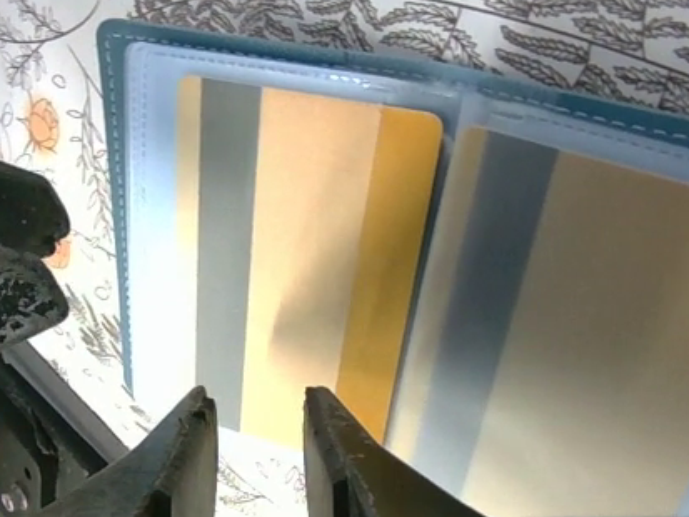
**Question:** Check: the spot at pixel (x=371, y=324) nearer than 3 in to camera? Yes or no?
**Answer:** no

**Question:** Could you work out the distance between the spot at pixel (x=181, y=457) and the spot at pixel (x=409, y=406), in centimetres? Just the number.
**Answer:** 6.5

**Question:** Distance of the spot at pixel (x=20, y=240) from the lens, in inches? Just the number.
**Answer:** 5.1

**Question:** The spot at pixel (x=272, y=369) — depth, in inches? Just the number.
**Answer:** 6.6

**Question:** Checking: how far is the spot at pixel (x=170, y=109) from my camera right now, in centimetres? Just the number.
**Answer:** 15.1

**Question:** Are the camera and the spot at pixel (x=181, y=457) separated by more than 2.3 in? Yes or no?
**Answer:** yes

